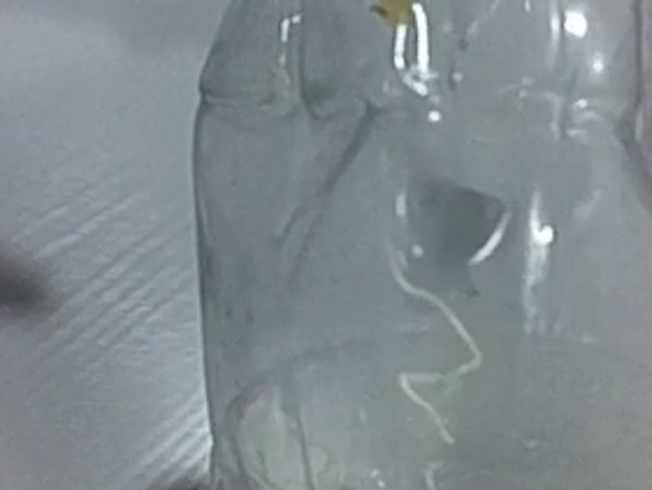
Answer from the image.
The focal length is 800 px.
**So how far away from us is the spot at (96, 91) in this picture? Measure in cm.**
32.8 centimetres

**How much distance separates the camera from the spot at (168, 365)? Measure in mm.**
275 millimetres

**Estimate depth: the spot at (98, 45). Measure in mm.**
341 millimetres

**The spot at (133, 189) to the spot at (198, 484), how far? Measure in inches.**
4.6 inches

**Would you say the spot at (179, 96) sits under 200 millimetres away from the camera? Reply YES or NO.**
NO

